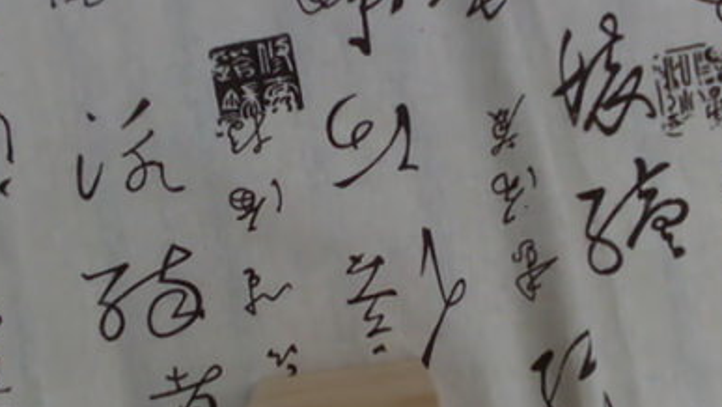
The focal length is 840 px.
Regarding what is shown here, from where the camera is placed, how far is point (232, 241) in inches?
12.11

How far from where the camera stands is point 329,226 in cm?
30.8

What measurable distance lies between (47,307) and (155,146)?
0.07 metres

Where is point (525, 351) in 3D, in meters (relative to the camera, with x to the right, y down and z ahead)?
(0.060, 0.054, 0.308)

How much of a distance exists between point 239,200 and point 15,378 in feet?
0.34

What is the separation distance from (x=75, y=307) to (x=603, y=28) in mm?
218

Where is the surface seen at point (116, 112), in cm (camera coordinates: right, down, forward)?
(-8.9, -3.3, 30.7)

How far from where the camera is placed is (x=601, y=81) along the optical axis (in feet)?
1.02

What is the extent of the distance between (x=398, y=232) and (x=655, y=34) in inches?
4.63

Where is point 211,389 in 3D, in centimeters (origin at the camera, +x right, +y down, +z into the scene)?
(-5.5, 6.8, 30.7)

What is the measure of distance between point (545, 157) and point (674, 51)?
0.06m

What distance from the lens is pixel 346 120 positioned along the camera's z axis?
309 millimetres

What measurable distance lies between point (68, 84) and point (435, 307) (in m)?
0.16

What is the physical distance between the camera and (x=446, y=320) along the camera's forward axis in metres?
0.31

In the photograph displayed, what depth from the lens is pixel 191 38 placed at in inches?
12.13

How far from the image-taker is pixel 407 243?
30.8cm

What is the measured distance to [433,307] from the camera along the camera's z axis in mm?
308

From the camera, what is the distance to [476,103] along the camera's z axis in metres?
0.31
